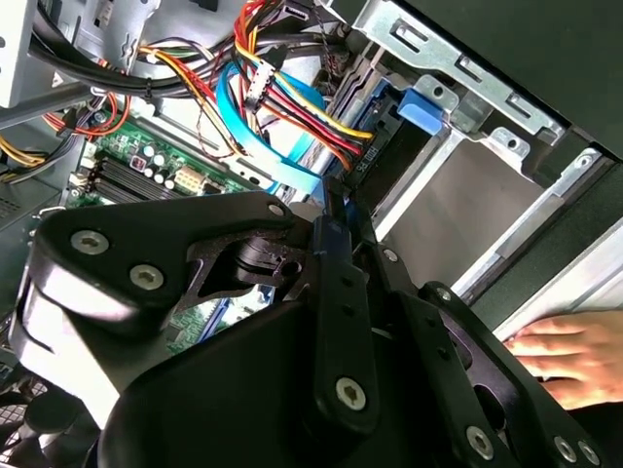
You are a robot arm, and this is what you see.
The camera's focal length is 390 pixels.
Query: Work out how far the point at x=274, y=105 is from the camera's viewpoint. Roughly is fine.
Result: Approximately 15 centimeters.
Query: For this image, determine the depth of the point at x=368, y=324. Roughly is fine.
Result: Approximately 8 centimeters.
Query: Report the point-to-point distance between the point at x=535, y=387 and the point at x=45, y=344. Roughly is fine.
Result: Approximately 11 centimeters.
